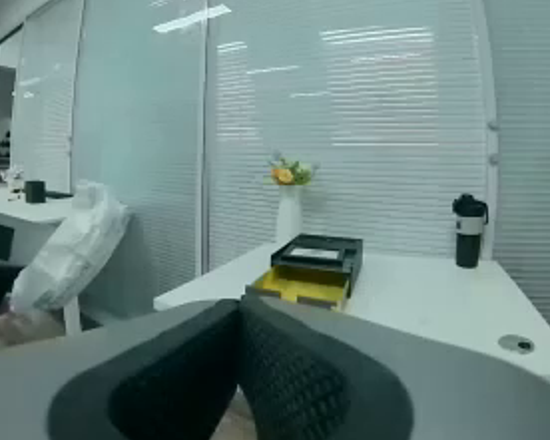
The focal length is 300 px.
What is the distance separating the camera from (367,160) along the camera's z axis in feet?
3.322

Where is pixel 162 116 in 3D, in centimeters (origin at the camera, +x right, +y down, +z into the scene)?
(-55.1, -49.3, 133.9)

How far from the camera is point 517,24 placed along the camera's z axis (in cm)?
71.3

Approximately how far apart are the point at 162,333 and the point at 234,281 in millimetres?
723

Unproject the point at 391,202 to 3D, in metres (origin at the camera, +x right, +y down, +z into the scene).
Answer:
(0.397, -0.052, 1.007)

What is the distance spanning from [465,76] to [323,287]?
800mm

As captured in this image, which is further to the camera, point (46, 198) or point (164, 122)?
point (46, 198)

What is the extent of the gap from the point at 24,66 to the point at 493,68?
328.8 cm

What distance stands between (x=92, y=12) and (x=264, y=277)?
2038mm

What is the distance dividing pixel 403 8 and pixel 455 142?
1.644 ft

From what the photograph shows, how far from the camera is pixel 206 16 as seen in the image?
1155 millimetres

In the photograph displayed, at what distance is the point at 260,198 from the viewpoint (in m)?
1.203

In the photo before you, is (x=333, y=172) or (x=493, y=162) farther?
(x=333, y=172)

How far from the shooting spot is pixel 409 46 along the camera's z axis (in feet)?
2.881

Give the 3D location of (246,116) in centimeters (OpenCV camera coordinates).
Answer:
(-11.6, -41.9, 116.6)

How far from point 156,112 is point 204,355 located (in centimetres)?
149.2

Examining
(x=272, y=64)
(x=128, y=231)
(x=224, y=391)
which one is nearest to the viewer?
(x=224, y=391)

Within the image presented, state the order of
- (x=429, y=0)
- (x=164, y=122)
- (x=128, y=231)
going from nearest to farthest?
(x=429, y=0)
(x=164, y=122)
(x=128, y=231)

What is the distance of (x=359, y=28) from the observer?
926 millimetres

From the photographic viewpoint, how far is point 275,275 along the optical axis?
0.774 metres

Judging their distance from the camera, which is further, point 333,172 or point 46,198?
point 46,198

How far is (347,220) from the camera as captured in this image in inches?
42.41

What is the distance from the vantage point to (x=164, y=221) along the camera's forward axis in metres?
1.433
